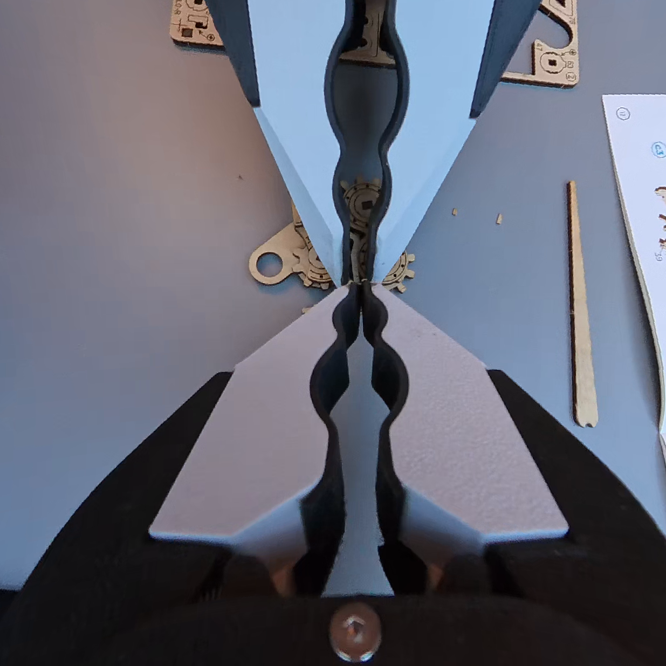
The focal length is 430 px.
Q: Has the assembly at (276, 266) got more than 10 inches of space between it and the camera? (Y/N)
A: N
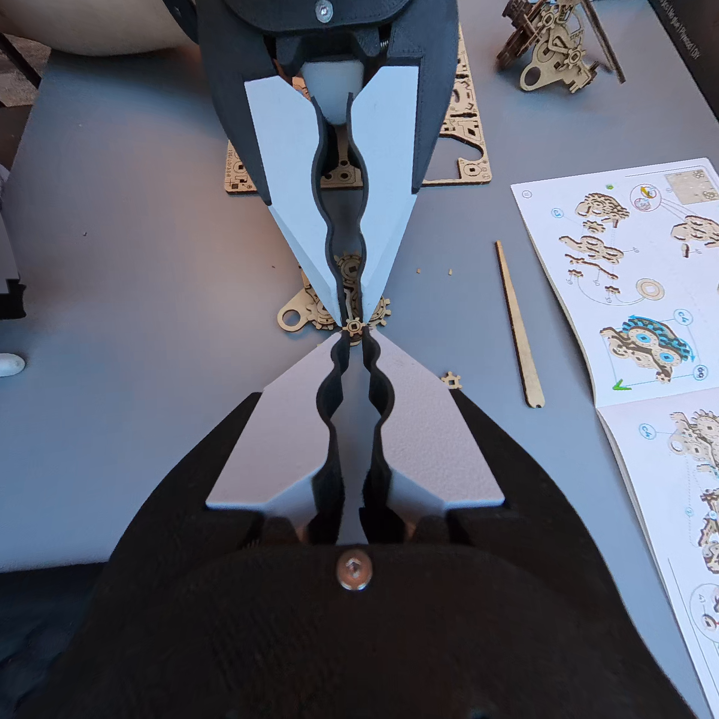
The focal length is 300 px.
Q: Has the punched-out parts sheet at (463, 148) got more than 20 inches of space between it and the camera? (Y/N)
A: N
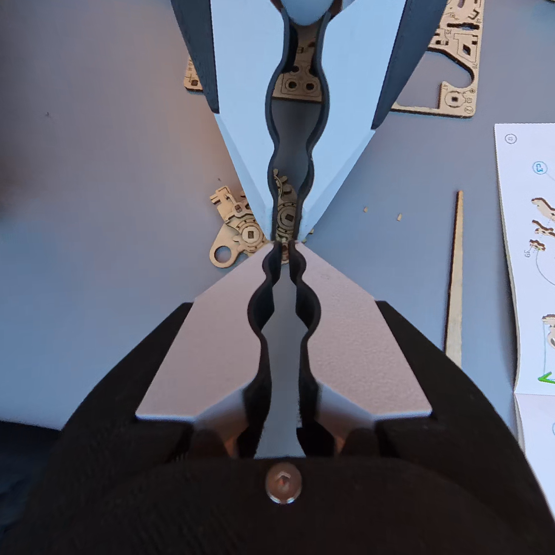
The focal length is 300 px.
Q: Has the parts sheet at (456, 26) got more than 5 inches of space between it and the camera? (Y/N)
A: Y
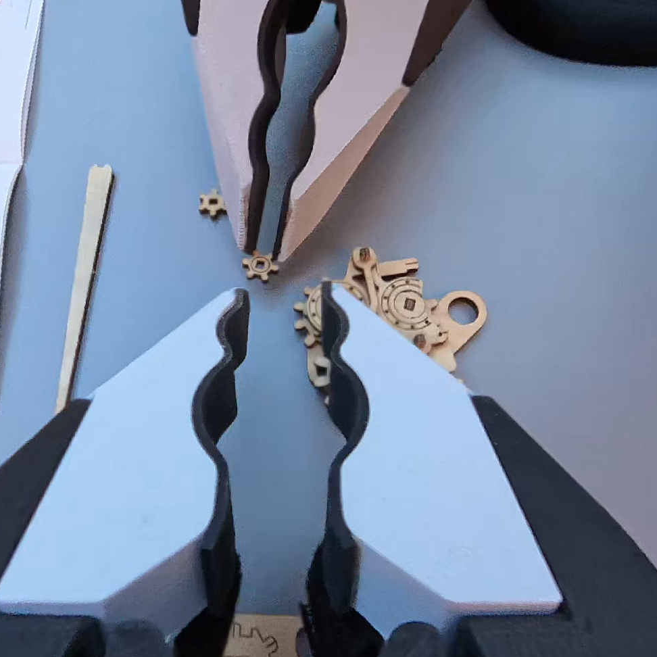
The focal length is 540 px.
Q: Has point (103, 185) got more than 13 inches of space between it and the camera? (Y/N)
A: N
